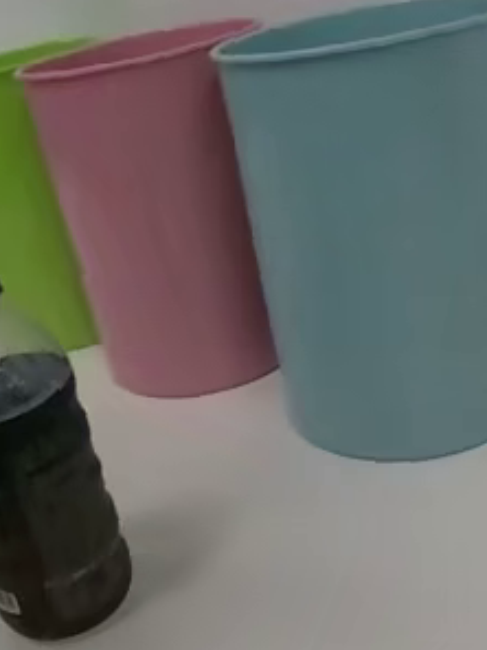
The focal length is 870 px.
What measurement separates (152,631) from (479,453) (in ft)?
0.67

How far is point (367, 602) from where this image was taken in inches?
14.92

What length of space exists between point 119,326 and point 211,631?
0.868ft

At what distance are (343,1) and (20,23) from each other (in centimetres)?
34.0

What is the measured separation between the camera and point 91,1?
0.72 m

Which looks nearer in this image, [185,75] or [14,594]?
[14,594]

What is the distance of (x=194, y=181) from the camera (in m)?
0.54

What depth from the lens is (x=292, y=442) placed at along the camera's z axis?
51.6 centimetres

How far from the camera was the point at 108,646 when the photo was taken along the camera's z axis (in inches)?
14.97

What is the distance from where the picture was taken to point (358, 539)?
42.2 cm

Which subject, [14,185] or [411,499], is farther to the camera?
[14,185]

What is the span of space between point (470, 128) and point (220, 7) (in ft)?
0.97

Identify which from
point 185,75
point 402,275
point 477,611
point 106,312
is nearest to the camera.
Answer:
point 477,611

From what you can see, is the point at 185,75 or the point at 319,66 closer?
the point at 319,66

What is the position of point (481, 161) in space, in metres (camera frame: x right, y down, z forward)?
(0.112, -0.076, 0.421)

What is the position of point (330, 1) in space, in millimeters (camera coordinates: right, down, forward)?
(56, -207, 582)

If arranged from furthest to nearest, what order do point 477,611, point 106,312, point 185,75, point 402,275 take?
point 106,312
point 185,75
point 402,275
point 477,611

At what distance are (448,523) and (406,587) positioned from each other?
0.167 ft

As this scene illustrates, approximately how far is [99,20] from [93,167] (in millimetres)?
241

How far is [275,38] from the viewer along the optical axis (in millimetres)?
519

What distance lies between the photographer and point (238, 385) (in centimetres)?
59.7

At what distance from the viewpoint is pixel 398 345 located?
44.9 cm

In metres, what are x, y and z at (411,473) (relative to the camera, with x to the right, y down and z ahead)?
(0.091, 0.081, 0.465)
